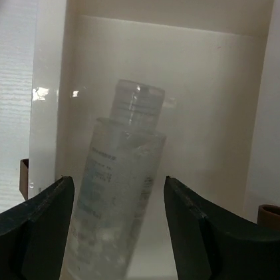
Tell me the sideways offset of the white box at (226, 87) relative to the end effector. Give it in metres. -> right 0.089 m
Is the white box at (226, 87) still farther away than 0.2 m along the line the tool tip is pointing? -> no
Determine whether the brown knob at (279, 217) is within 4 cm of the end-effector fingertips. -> no
